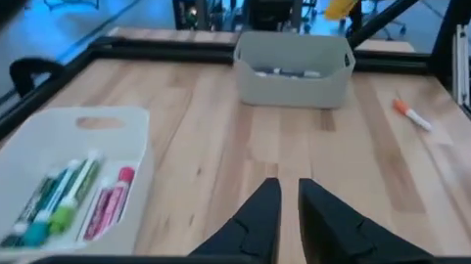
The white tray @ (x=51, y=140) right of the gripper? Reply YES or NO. NO.
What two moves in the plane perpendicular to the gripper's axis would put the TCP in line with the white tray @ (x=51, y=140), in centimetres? Left by 27.1 cm; down by 7.8 cm.
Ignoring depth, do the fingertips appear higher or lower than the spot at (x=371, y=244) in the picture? Higher.
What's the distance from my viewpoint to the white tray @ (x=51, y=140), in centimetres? 38.8 cm.
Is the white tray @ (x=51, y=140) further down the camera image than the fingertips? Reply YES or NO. NO.
